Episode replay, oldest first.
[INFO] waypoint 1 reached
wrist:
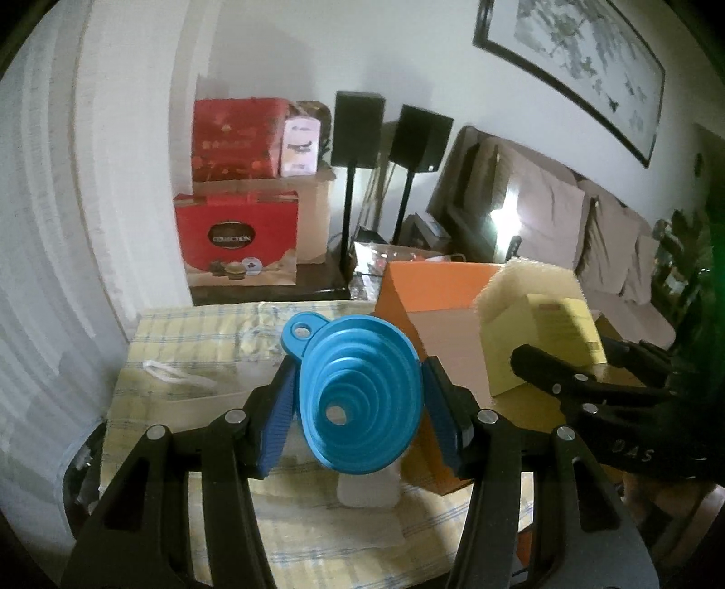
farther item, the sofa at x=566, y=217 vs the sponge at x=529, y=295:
The sofa.
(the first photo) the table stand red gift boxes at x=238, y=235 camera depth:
60.2 centimeters.
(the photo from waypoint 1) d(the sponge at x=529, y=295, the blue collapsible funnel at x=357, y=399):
11.2 centimeters.
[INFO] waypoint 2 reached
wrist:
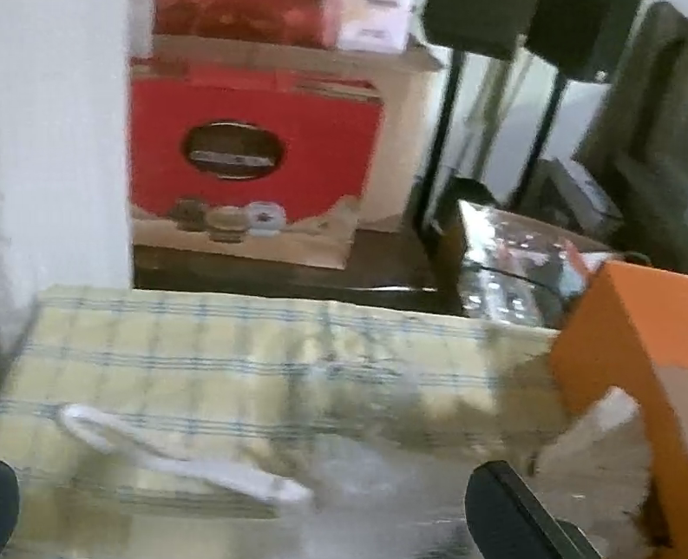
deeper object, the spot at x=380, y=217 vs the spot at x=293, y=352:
The spot at x=380, y=217.
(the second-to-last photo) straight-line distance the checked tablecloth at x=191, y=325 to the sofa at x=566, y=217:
130.9 centimeters.
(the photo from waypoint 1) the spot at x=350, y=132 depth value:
67.9 centimeters.
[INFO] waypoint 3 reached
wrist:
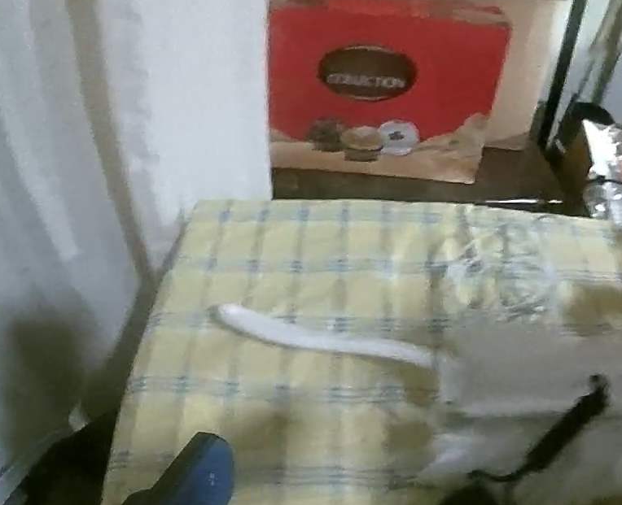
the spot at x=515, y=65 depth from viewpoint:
62.0 centimeters.
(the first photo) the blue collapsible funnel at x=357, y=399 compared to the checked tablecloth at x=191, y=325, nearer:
The blue collapsible funnel.
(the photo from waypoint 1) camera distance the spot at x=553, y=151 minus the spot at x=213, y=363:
69.6 centimeters.
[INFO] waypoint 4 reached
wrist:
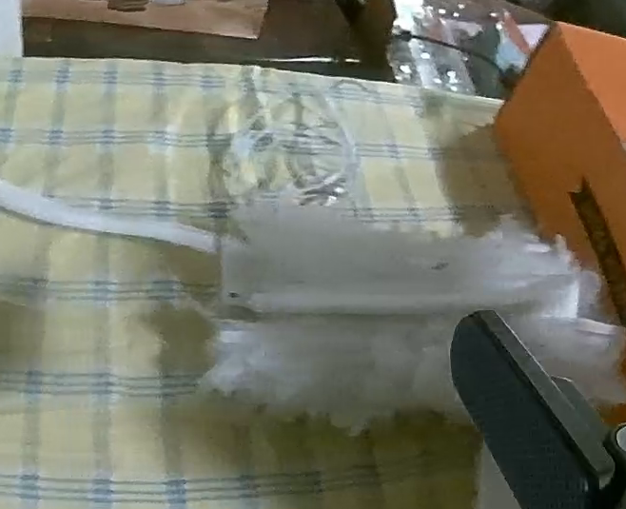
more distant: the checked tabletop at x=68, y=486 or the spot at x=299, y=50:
The spot at x=299, y=50.
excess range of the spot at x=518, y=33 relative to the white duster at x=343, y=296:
55.0 centimeters.
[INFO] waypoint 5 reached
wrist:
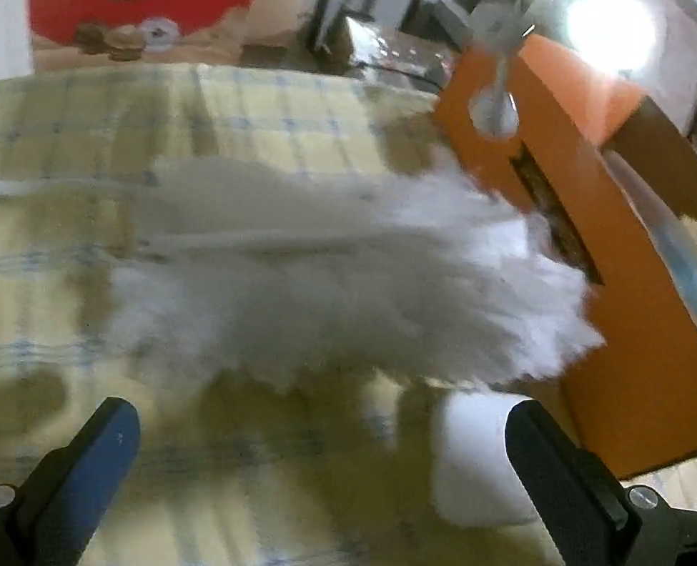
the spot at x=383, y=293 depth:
14.5 centimeters.
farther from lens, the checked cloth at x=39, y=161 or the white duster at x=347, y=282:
The checked cloth.
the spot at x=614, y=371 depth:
18.8 centimeters.
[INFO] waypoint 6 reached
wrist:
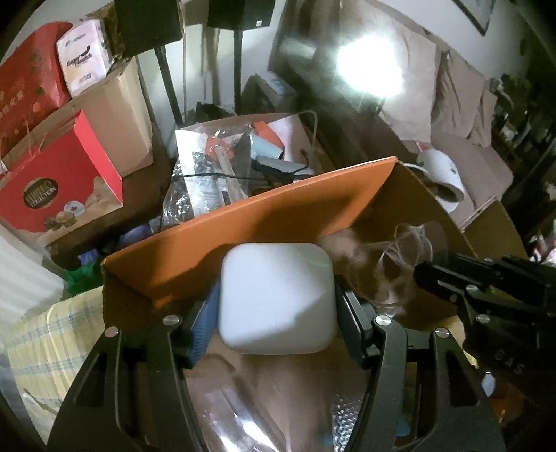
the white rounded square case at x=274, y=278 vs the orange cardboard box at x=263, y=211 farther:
The orange cardboard box.
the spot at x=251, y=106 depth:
77.8 centimeters.
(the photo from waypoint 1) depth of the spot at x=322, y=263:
83.1 centimeters.
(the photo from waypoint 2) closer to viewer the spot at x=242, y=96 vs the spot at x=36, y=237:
The spot at x=36, y=237.
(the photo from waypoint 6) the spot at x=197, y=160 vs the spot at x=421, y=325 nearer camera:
The spot at x=421, y=325.
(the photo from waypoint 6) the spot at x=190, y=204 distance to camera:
35.8 centimeters.
